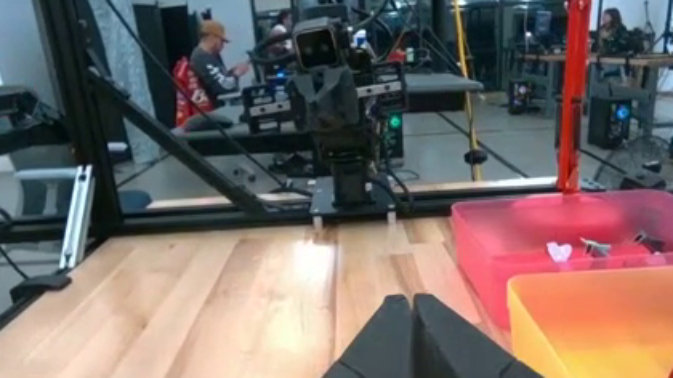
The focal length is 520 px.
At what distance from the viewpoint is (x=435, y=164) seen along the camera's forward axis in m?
3.535

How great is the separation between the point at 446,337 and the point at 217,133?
4.052 feet

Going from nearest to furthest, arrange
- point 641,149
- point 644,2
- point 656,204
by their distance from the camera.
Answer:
point 656,204 → point 641,149 → point 644,2

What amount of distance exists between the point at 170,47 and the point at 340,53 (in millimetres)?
4915

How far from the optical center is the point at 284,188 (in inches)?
35.01

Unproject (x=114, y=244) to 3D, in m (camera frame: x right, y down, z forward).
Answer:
(-0.309, 0.079, 0.737)

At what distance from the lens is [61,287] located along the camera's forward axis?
0.604 meters

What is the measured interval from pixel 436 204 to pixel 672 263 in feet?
1.230

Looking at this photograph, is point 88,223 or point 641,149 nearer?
point 88,223

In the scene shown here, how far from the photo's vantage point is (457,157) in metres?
3.650

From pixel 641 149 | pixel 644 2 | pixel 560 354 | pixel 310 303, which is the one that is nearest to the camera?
pixel 560 354

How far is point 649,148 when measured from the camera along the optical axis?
11.597ft

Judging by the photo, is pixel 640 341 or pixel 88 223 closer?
pixel 640 341

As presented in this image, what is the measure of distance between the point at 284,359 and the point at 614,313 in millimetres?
276

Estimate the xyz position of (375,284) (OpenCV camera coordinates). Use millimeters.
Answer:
(43, 104, 557)

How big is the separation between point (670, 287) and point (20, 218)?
33.83 inches

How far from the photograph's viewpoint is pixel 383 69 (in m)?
0.593

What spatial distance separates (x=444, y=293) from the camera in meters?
0.520

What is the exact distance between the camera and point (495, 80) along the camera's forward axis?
220.24 inches

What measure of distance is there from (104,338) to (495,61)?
5599mm

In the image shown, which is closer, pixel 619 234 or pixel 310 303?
pixel 310 303

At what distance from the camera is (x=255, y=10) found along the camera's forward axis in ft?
16.516

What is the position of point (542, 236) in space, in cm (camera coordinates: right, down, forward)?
(25.5, 5.9, 62.6)
